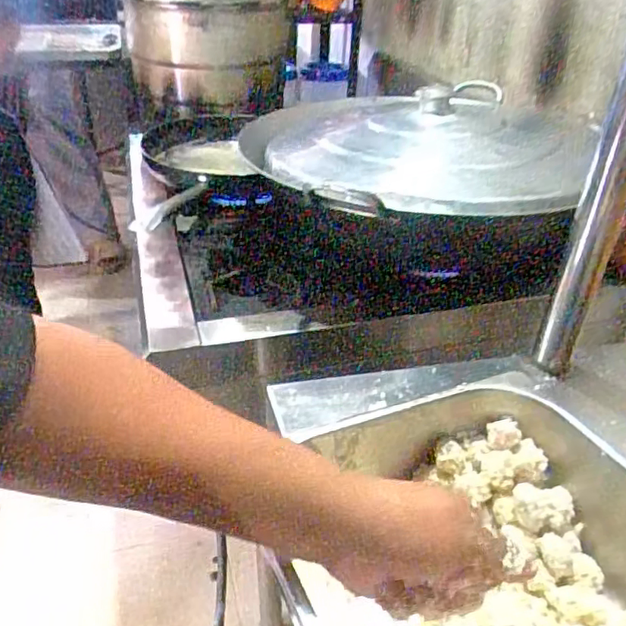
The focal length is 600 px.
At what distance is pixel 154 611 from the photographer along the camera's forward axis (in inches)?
46.34

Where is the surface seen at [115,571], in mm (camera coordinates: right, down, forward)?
(-401, 525, 1211)

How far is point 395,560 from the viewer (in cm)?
30.8

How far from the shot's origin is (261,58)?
128.2 cm

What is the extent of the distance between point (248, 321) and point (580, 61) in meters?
0.739

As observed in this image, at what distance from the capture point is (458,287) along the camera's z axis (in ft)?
2.526

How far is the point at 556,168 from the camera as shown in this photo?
29.37 inches

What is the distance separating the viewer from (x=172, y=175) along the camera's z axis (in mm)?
1083

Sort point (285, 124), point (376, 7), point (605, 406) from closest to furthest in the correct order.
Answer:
point (605, 406), point (285, 124), point (376, 7)

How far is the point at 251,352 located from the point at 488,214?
33.2 centimetres

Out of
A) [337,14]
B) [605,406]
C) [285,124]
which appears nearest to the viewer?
[605,406]

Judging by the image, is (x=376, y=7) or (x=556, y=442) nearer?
(x=556, y=442)

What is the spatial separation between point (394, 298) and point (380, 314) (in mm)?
29

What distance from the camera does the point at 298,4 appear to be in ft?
5.990

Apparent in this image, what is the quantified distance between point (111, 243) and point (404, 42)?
1447 millimetres

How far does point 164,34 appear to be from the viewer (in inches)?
48.15

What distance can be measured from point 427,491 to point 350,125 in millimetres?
708

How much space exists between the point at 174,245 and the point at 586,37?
766 millimetres

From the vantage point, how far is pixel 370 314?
0.766 metres

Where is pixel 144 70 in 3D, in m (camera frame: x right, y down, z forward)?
(-0.372, -0.536, 1.314)

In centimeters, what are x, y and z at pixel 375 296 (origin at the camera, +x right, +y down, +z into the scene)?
(8.0, -2.1, 76.0)

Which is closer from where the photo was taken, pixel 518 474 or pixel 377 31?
pixel 518 474

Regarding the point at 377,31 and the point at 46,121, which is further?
the point at 46,121
